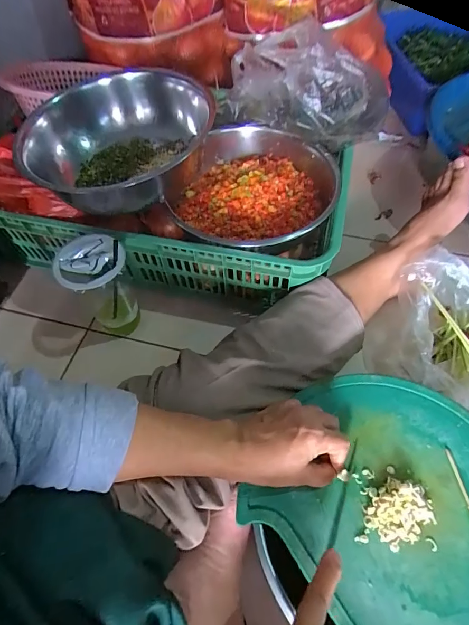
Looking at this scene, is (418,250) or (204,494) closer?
(204,494)

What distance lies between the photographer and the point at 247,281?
1.729ft

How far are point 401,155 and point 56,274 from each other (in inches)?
26.91

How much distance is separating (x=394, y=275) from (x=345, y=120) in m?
0.225

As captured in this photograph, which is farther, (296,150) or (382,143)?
(382,143)

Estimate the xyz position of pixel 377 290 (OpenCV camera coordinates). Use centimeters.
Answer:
(20.3, -3.1, 50.9)

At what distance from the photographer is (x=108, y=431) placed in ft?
0.976

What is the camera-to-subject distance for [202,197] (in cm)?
53.3

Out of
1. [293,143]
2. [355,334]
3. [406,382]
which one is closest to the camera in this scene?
[406,382]

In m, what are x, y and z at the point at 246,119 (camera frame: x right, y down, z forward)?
(0.019, -0.292, 0.544)

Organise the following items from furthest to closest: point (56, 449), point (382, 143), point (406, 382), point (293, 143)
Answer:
1. point (382, 143)
2. point (293, 143)
3. point (406, 382)
4. point (56, 449)

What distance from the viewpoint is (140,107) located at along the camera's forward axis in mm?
531

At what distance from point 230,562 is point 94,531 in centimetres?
14.8

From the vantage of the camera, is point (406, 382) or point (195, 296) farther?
point (195, 296)

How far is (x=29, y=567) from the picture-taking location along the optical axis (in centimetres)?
27.7

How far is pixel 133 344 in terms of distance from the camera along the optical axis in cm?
55.6

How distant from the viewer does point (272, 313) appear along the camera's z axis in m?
0.474

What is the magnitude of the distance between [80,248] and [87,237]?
1.8cm

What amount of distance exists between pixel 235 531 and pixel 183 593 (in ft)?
0.233

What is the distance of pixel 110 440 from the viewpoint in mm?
296

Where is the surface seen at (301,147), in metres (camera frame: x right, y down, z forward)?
(0.105, -0.259, 0.564)

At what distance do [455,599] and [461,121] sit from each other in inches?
27.49

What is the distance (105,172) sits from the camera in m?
0.519
